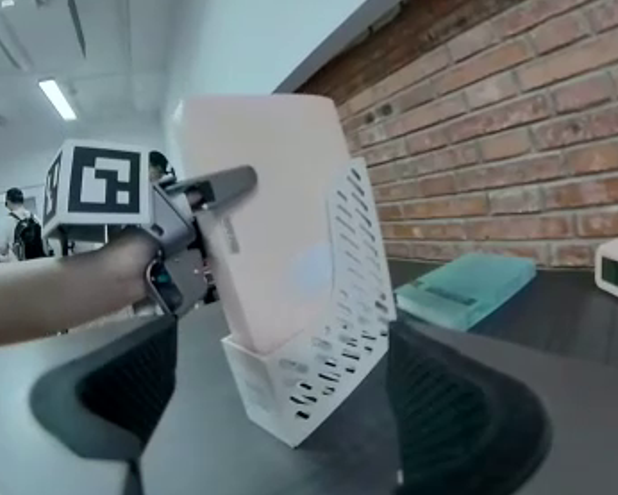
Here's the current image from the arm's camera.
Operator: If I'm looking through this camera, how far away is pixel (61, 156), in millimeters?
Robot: ~137 millimeters
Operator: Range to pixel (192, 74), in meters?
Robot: ~1.723 meters
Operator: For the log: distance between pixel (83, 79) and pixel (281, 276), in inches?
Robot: ~169.6 inches
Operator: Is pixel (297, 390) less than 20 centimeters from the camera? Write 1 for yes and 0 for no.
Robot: 0
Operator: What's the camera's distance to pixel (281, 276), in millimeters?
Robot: ~304 millimeters
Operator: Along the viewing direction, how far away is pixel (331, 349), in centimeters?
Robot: ~34.7 centimeters
